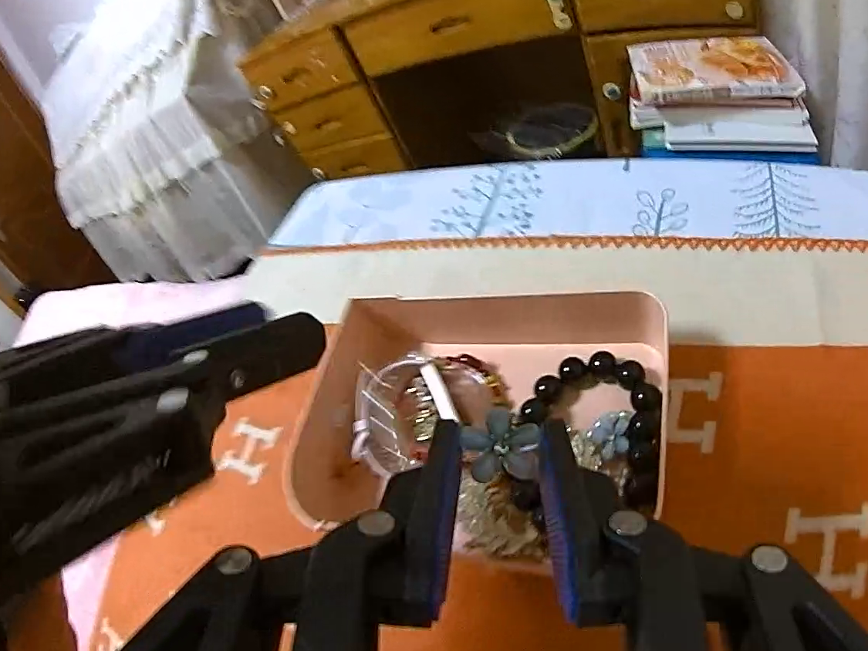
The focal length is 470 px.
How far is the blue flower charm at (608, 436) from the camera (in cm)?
21.6
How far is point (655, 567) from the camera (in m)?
0.067
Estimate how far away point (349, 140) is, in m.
1.128
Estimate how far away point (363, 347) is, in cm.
27.0
